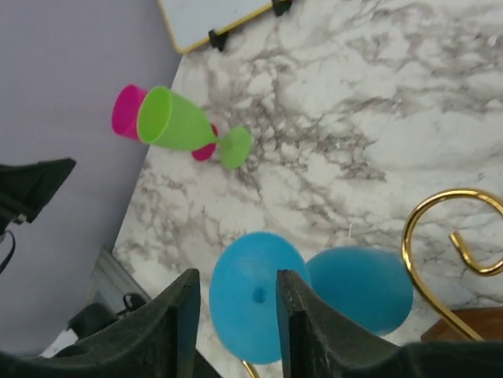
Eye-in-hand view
How much further along its pointing direction must the tool tip go to reach the level of the blue cup at [365, 283], in centimeters? Format: JSON
Answer:
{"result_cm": 6.6}
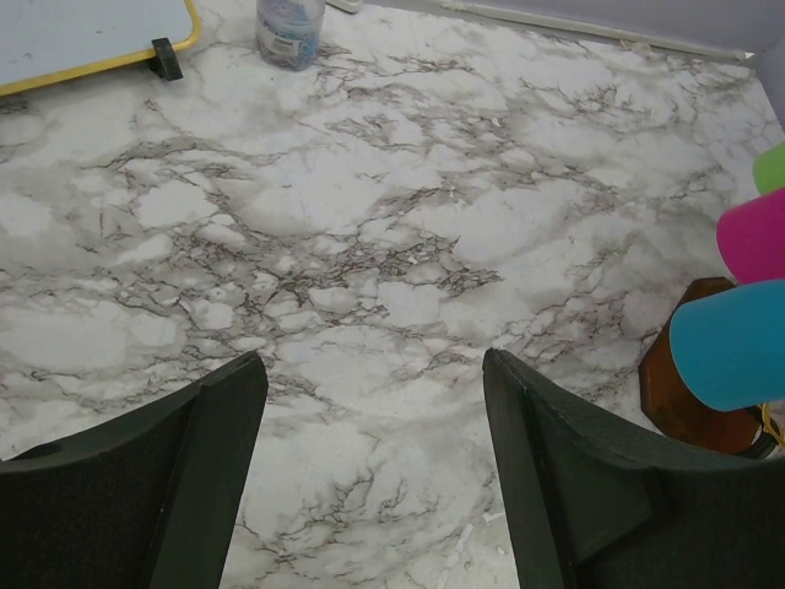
How much further along its pointing direction must the tool tip go to reach the level of the blue cup at [726, 334], in centimeters? Format: JSON
Answer:
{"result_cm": 10.1}
